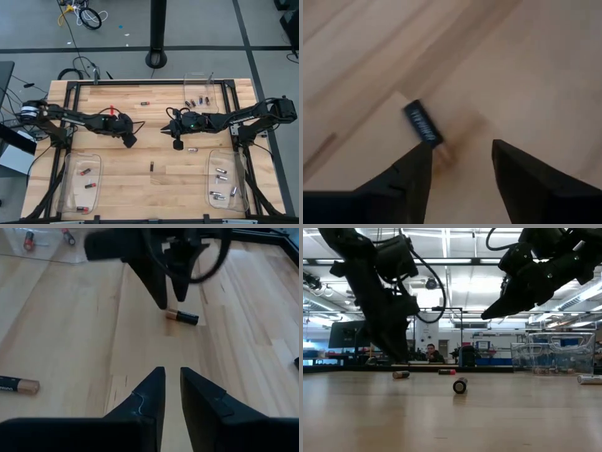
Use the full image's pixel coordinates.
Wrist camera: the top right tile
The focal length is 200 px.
Input: Camera-to-black battery at (422, 123) range? (in meters)
Output: 0.127 m
Input: Let's figure out how wide the black battery at (422, 123) is. (in meters)
Output: 0.012 m
Input: Length of the black battery at (422, 123) (longest side)? (in meters)
Output: 0.032 m
